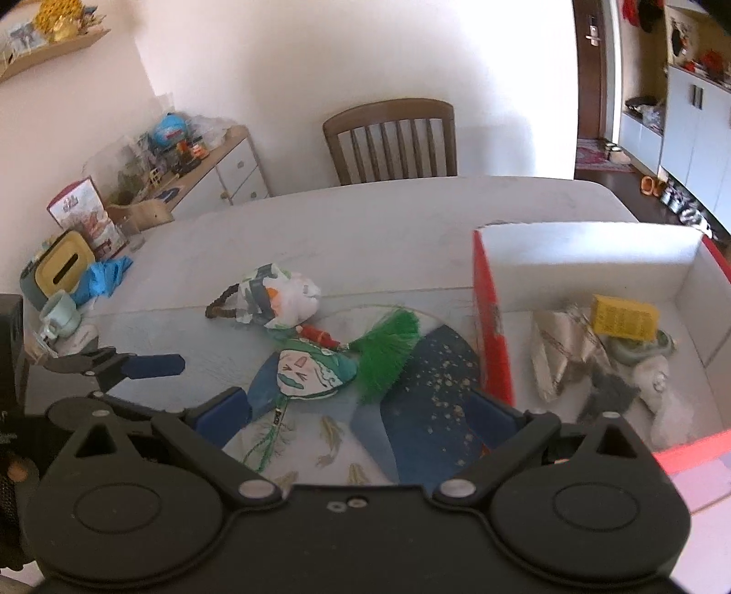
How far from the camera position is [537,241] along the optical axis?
277mm

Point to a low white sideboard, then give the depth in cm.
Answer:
(219, 169), 98.3 cm

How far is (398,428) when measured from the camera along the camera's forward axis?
0.936 feet

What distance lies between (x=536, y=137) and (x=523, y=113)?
0.374 feet

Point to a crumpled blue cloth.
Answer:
(103, 276)

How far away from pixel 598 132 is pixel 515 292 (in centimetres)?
313.7

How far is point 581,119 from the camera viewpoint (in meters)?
2.125

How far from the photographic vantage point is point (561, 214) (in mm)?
444

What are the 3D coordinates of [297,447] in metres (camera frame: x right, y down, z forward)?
(-0.057, 0.124, 0.291)

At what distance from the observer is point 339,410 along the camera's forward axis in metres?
0.311

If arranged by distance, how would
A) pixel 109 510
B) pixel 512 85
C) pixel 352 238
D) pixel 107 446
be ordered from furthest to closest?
pixel 512 85, pixel 352 238, pixel 107 446, pixel 109 510

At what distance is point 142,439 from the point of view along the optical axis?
70 mm

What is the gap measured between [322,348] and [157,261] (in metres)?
0.507

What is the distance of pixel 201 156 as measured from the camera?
100.5 cm

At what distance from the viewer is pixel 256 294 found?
385 mm

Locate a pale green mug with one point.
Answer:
(58, 313)

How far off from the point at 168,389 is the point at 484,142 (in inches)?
49.99

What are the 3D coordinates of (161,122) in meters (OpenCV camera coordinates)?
(-0.771, -0.739, 1.009)

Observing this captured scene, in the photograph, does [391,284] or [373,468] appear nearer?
[373,468]

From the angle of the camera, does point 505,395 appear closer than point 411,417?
Yes

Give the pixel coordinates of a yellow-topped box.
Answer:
[65, 267]
